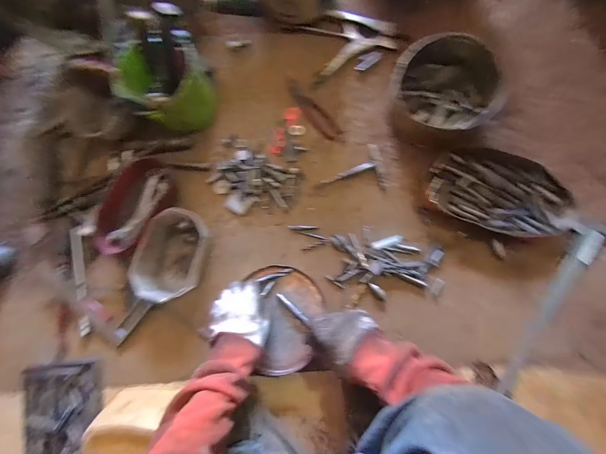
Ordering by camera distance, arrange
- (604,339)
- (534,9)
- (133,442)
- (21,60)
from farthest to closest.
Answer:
(21,60) → (534,9) → (604,339) → (133,442)

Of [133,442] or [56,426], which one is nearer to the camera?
[133,442]

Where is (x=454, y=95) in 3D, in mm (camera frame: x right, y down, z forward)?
(301, -263, 515)

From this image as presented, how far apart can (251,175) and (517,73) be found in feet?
2.00

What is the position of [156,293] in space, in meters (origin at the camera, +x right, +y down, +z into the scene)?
(-0.287, 0.131, 0.505)

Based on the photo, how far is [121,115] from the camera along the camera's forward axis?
1.865 ft

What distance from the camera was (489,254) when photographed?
1.668 ft

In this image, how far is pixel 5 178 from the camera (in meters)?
0.64

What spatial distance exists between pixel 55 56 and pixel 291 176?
65.9cm

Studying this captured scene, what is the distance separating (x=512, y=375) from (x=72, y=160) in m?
1.02

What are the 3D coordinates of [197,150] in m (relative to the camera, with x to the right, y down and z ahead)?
(-0.237, -0.172, 0.582)

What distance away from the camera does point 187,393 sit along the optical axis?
373mm

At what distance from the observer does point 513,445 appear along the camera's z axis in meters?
0.15

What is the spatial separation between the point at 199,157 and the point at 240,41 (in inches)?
10.92

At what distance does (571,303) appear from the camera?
486 millimetres

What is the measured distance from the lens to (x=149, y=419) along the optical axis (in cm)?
43.7

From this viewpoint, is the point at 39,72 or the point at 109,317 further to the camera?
the point at 39,72

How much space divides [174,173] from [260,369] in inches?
17.62

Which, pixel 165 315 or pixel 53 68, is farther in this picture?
pixel 53 68

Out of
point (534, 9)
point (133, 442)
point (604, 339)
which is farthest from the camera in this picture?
point (534, 9)

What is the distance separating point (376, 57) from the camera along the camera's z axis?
1.841 feet

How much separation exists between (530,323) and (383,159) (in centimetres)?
42.0

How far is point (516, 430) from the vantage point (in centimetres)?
15.9
